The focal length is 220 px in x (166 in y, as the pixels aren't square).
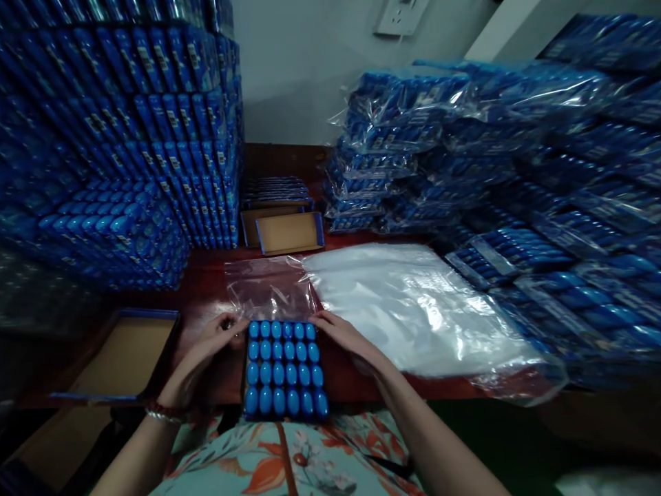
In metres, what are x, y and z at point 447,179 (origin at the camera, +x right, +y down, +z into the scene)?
(0.231, -0.192, 0.559)

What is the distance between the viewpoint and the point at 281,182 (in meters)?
0.645

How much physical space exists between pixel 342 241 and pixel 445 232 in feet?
0.940

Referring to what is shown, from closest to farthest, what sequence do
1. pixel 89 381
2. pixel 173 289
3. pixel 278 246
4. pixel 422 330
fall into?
pixel 89 381 → pixel 173 289 → pixel 422 330 → pixel 278 246

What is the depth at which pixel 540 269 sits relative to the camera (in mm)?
578

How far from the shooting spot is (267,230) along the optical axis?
1.871ft

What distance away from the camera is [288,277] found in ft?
1.724

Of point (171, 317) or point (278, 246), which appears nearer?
point (171, 317)

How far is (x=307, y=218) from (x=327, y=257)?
157 mm

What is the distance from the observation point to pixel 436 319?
53.0 cm

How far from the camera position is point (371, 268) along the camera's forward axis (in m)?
0.599

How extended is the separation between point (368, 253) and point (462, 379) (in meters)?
0.344

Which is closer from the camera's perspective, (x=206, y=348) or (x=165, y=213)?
(x=206, y=348)

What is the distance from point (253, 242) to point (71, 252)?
39.4 cm

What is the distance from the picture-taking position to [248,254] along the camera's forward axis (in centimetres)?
56.5

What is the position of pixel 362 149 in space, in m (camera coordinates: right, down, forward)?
(0.057, -0.258, 0.467)

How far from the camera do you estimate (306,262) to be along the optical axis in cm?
57.2

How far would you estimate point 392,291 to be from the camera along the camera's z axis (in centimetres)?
56.3

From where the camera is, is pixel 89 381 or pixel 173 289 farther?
pixel 173 289

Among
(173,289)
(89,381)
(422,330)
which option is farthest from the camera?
(422,330)

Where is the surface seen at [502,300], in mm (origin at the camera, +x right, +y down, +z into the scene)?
(351, 152, 616)

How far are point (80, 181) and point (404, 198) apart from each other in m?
0.723

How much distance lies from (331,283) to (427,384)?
0.893 ft
